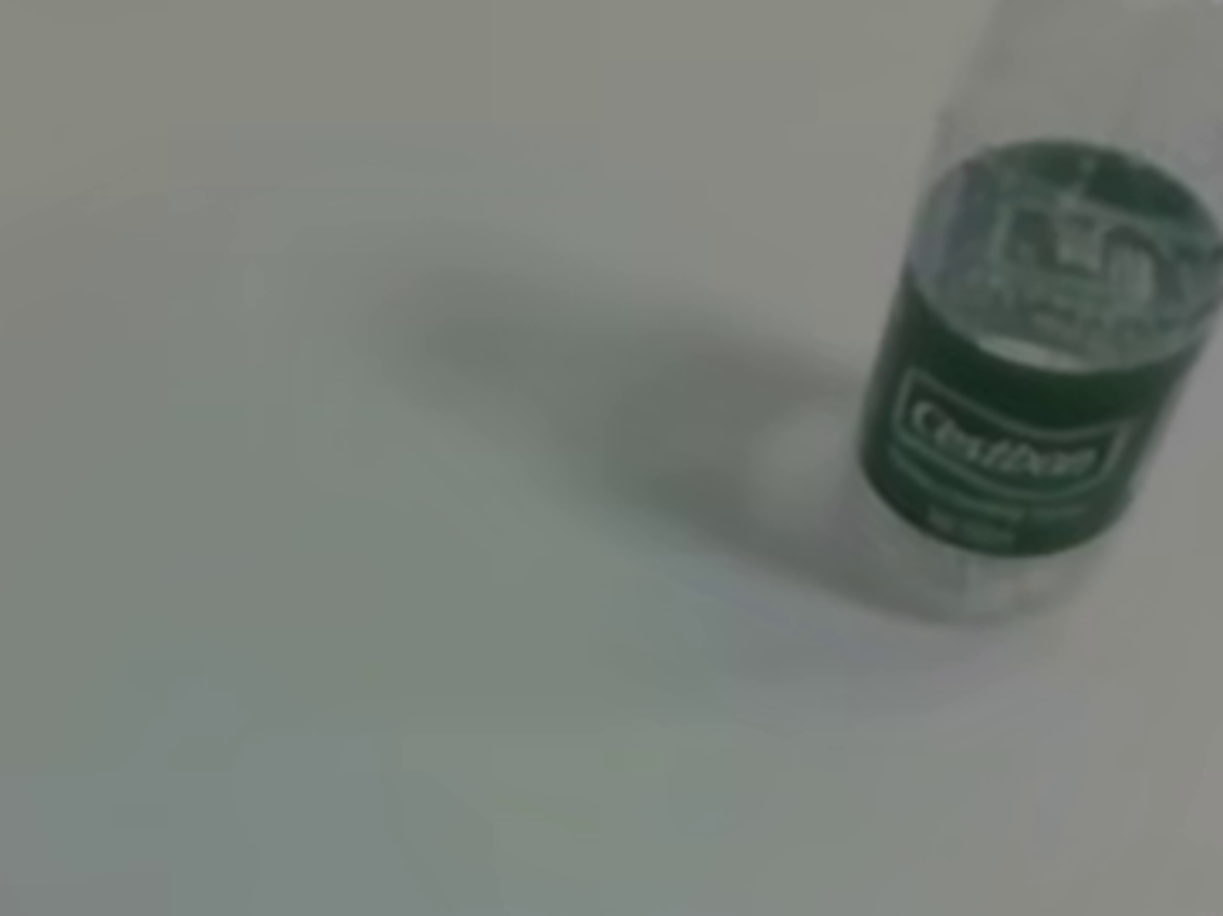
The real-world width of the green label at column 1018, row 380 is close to five centimetres.
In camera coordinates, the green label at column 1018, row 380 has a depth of thirty-seven centimetres.
